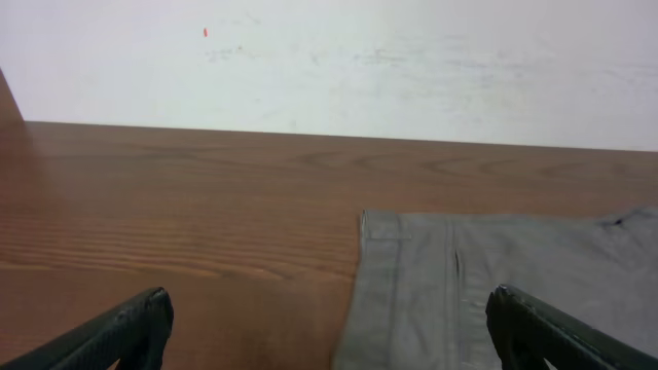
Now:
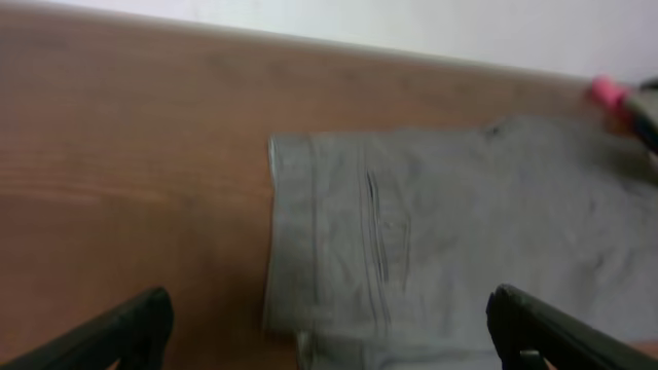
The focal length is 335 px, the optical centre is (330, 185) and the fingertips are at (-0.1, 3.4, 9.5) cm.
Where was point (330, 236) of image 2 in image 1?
[410, 306]
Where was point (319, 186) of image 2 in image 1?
[403, 259]
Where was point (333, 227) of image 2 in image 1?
[414, 298]
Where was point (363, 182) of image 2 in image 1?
[450, 260]
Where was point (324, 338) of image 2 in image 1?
out of view
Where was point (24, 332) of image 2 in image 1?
out of view
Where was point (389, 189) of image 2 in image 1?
[478, 270]
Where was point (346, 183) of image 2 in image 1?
[432, 259]
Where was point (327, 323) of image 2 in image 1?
out of view
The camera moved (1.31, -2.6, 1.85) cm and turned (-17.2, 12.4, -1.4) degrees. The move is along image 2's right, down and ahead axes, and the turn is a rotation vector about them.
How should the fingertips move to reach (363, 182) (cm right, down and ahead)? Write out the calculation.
Same point in image 1: (450, 260)
Lens distortion: small
With the camera's turn undone = (450, 260) rotated by (17.2, -12.4, 1.4) degrees = (370, 158)
Disparity in y = 158 - 182 = -24 px
Pixels from centre = 158 - 185 = -27 px
Depth = (focal length * move down - pixels from centre * move ahead) / disparity = (335 * (-2.6) - (-27) * 1.85) / (-24) = (-871 - (-49.95)) / (-24) = -821.05 / (-24) = 34.2 cm
Right of the camera = (x - centre x) * depth / focal length = (363 - 330) * 34.2 / 335 = 3.4 cm
Down from the camera = (y - centre y) * depth / focal length = (182 - 185) * 34.2 / 335 = -0.3 cm
Offset = (right, down, depth) - fingertips = (3.4, -0.3, 34.2) - (-0.1, 3.4, 9.5) = (3.5, -3.7, 24.7) cm
Between the fingers? no
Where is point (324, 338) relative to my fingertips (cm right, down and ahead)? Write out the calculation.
Same point in image 1: out of view, so can't triangulate
Depth by eye ≈ 23.7 cm
Right of the camera = (x - centre x) * depth / focal length = (324 - 330) * 23.7 / 335 = -0.4 cm
Down from the camera = (y - centre y) * depth / focal length = (338 - 185) * 23.7 / 335 = 10.8 cm
Offset = (right, down, depth) - fingertips = (-0.4, 10.8, 23.7) - (-0.1, 3.4, 9.5) = (-0.3, 7.4, 14.2) cm
Between the fingers? no
